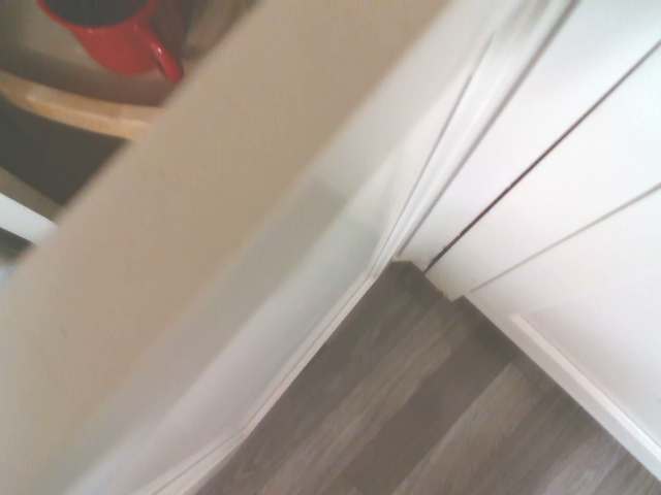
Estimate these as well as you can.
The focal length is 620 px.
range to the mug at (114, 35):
42.1 cm.
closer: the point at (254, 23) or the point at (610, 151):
The point at (254, 23).
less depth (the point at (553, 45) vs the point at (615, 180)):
The point at (553, 45).
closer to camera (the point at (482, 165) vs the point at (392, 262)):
The point at (482, 165).
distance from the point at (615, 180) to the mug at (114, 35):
33.7 cm.
